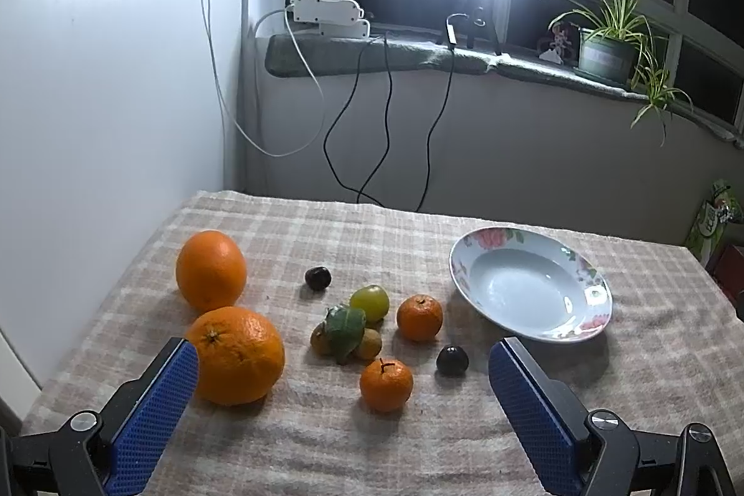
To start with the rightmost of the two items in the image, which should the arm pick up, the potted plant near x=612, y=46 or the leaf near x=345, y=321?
The potted plant.

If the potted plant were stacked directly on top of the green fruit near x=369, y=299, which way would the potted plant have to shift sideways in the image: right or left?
Left.

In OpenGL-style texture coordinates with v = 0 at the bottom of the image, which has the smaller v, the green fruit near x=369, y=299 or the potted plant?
The green fruit.

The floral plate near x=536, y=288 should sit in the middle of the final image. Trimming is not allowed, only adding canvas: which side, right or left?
Right.

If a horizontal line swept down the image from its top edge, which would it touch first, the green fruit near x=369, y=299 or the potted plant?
The potted plant.

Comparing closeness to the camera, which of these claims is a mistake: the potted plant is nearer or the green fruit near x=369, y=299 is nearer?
The potted plant is nearer.

